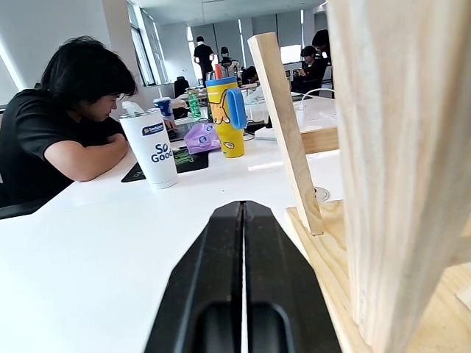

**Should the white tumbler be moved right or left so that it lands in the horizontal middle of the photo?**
right

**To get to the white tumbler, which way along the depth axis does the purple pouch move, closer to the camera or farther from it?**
closer

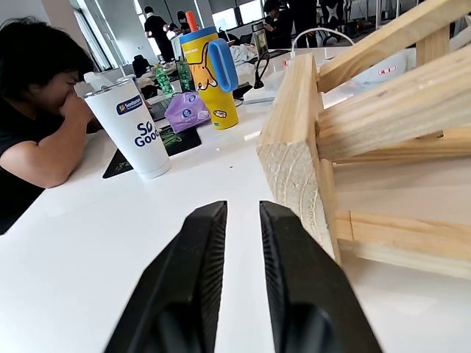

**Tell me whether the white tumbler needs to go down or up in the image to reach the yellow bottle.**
up

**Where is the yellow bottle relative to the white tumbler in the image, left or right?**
right

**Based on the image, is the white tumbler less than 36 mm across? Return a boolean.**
false

